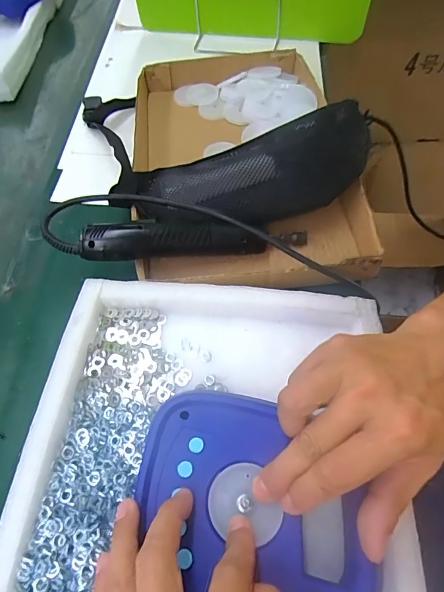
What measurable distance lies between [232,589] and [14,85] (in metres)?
0.75

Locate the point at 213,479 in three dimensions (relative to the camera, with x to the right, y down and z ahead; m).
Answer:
(-0.006, 0.134, 0.279)

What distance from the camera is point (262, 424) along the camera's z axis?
29.8 cm

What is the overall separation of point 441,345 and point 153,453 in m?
0.22

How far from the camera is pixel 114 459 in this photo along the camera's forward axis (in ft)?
1.03

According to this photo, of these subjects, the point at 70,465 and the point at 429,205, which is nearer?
the point at 70,465

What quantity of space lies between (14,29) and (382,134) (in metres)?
0.86

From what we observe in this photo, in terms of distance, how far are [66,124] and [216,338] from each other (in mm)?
460

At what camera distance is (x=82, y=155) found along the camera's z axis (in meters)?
0.55

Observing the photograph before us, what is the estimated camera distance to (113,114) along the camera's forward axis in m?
0.56

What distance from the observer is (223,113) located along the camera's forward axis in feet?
1.90

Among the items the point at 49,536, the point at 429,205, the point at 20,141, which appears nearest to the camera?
the point at 49,536

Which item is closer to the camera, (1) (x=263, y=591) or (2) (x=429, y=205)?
(1) (x=263, y=591)

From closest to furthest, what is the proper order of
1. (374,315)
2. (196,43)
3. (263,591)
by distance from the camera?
(263,591) < (374,315) < (196,43)

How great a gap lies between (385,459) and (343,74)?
3.003 ft

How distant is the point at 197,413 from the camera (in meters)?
0.30

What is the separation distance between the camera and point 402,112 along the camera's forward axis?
967mm

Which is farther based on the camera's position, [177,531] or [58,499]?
[58,499]

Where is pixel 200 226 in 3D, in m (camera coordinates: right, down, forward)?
(-0.024, -0.075, 0.413)

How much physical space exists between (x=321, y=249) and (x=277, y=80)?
0.30m

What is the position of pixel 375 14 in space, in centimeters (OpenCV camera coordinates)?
(29.9, -55.0, 75.2)

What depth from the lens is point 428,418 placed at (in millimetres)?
232

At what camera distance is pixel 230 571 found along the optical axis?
209mm
